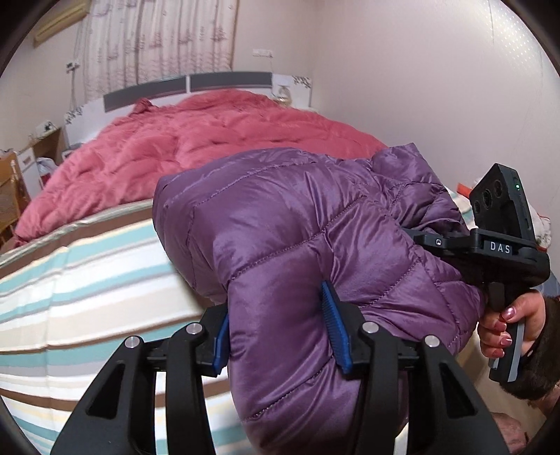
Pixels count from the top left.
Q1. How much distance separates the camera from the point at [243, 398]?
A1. ~7.4 centimetres

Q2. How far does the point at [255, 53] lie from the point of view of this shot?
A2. ~175.3 centimetres

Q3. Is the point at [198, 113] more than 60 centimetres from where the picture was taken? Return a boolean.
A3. True

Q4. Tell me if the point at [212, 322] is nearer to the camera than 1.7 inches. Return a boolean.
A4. False

